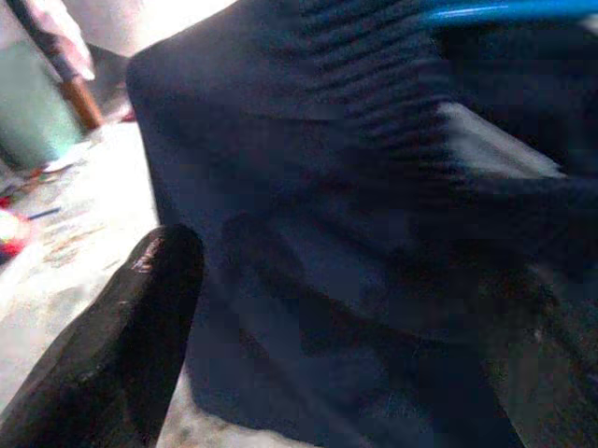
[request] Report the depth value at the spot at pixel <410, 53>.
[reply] The depth is 3 inches.
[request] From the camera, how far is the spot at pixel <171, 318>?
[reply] The spot at pixel <171, 318> sits about 3 inches away.
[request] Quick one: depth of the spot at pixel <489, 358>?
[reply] It's about 3 inches away.
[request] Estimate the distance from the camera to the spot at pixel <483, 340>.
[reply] About 3 inches.
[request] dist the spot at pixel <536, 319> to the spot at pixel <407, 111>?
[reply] Roughly 2 inches.
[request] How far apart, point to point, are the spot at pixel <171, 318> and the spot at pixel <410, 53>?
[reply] 3 inches or so.
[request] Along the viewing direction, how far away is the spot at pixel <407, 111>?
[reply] Depth: 3 inches.
